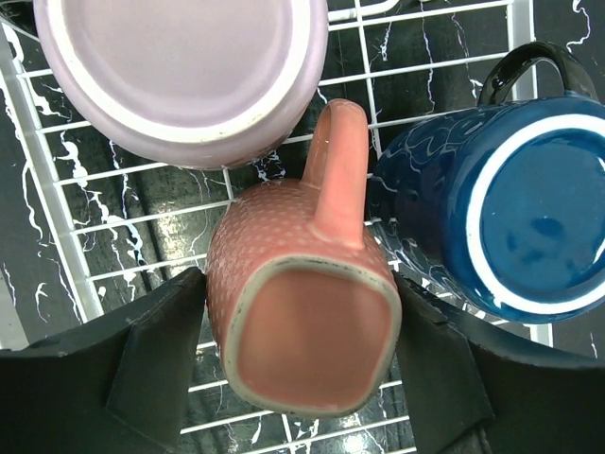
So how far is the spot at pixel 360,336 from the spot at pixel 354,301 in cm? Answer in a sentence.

The vector from the spot at pixel 360,336 to the spot at pixel 354,301 has a length of 1.1 centimeters.

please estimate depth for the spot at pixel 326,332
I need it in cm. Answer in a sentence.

The spot at pixel 326,332 sits 10.4 centimeters from the camera.

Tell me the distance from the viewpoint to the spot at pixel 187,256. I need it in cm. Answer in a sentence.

The distance from the camera to the spot at pixel 187,256 is 24.5 centimeters.

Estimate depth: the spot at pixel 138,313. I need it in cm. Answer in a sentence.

The distance between the lens and the spot at pixel 138,313 is 9.4 centimeters.

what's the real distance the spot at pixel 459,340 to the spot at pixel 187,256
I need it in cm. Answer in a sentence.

The spot at pixel 187,256 lies at a distance from the spot at pixel 459,340 of about 19.8 centimeters.

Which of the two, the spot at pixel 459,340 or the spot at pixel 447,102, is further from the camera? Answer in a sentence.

Looking at the spot at pixel 459,340 and the spot at pixel 447,102, the one further back is the spot at pixel 447,102.

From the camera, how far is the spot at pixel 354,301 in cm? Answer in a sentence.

From the lens, the spot at pixel 354,301 is about 10.2 centimeters away.

